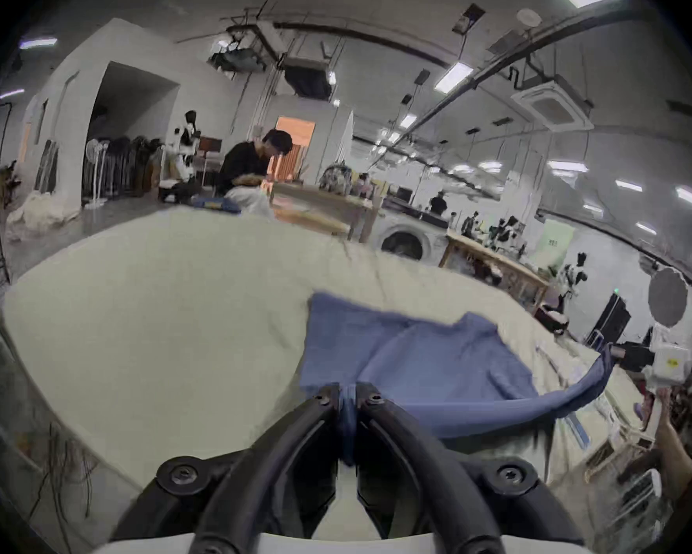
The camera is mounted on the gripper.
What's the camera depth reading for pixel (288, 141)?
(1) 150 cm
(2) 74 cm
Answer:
1
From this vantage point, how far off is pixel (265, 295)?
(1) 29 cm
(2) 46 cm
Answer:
2
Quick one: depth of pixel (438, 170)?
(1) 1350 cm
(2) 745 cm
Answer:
2
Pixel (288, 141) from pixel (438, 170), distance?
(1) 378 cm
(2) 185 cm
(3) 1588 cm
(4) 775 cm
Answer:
4
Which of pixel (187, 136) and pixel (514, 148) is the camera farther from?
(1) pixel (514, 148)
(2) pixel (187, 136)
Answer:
1
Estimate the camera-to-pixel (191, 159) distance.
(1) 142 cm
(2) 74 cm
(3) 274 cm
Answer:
3
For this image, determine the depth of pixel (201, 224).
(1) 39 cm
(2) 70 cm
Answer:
2
